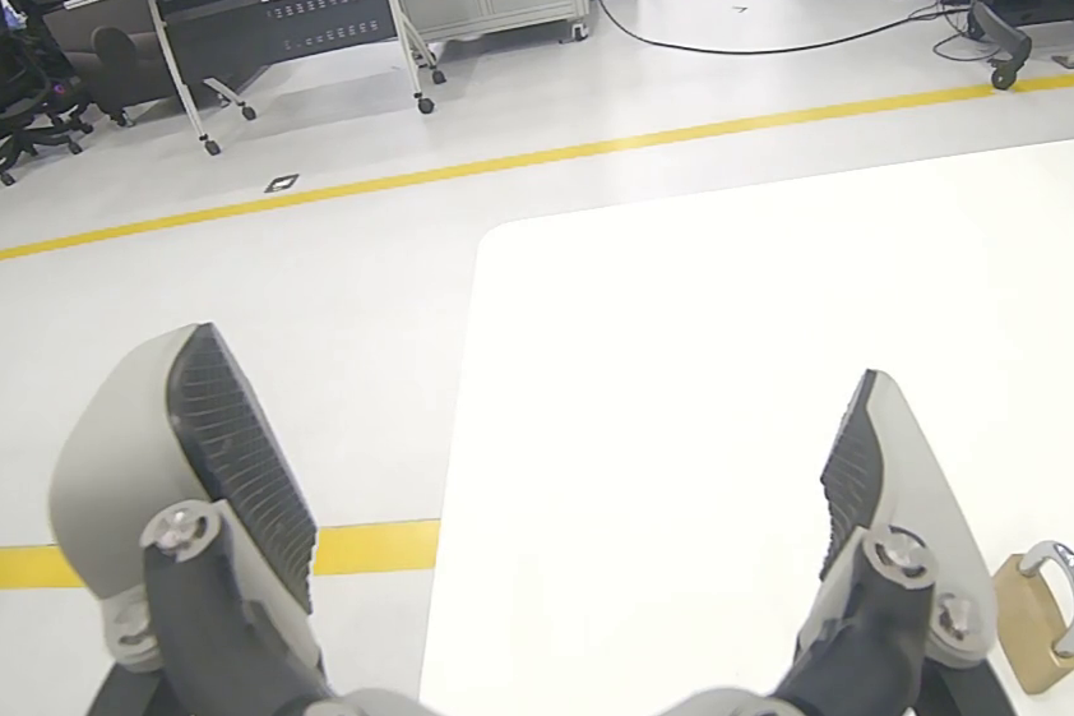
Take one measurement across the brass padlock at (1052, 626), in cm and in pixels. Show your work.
True size ≈ 4.3 cm
Edges: (1022, 556), (1072, 670)
Size in pixels = √((1072 − 1022)² + (670 − 556)²) = 124 px
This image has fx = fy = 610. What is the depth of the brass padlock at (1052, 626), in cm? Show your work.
Distance from the camera = focal length × true size / size in pixels = 610 × 4.3 / 124 = 21.2 cm
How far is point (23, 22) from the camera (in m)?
3.428
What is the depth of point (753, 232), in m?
0.459
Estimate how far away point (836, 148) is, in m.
1.870
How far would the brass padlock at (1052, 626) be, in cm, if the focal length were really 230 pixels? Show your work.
Distance from the camera = focal length × true size / size in pixels = 230 × 4.3 / 124 = 8.0 cm
